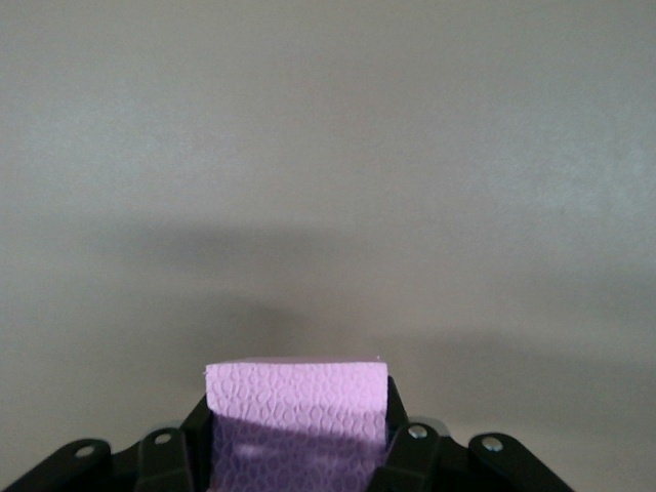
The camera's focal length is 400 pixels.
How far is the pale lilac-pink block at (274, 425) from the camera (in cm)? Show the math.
True size ≈ 5.5 cm
Edge pixels: (214, 425), (384, 425)
Size in the image = 384 − 214 = 170 px
Distance = focal length × true size ÷ size in the image = 400 × 5.5 ÷ 170 = 12.9 cm
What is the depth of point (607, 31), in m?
0.244
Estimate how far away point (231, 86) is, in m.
0.282
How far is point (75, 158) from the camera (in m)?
0.306
